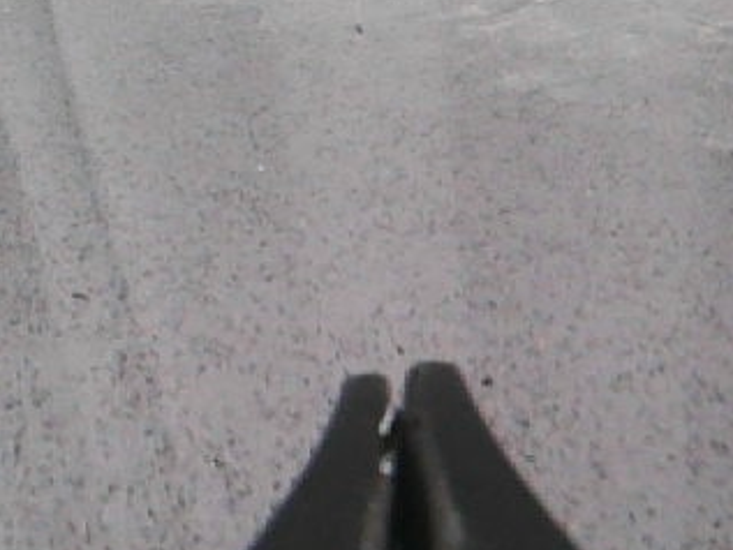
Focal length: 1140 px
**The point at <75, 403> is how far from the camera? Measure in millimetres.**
293 millimetres.

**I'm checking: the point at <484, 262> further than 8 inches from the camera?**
Yep.

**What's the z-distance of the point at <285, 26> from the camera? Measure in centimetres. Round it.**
56 centimetres.

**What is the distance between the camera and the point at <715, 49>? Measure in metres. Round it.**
0.49 metres.

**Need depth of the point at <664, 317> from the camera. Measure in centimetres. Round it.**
31 centimetres.

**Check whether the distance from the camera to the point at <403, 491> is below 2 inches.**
Nope.

